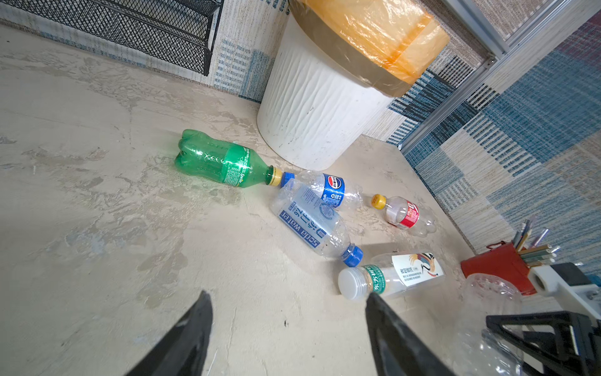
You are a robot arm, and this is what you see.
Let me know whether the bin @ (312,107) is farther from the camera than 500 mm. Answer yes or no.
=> No.
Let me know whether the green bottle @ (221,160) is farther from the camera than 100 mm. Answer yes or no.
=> Yes.
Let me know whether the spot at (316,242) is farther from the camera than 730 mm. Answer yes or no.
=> No.
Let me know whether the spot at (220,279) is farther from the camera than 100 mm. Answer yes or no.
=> Yes.
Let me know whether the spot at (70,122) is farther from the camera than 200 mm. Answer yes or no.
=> Yes.
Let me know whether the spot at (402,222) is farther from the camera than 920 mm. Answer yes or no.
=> No.
